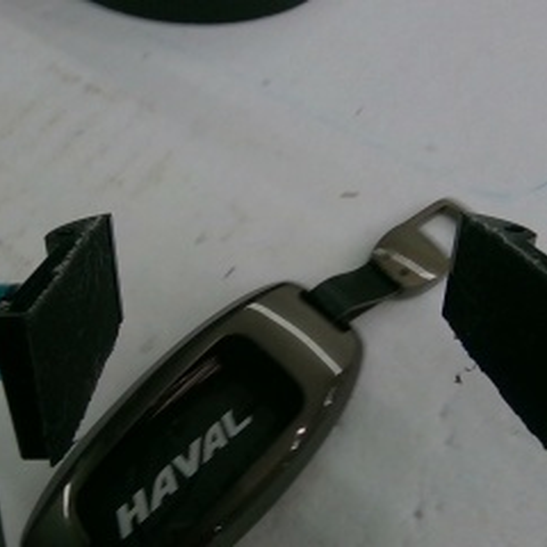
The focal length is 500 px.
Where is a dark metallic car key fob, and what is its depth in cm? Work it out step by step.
Location: (201, 445)
Edges: (197, 331), (313, 447)
Apparent size = √((313 − 197)² + (447 − 331)²) = 164 px
Physical size ≈ 3.9 cm
Depth = focal length × physical size / apparent size = 500 × 3.9 / 164 = 11.9 cm
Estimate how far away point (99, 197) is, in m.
0.161
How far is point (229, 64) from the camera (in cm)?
20.0
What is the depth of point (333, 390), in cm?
12.1
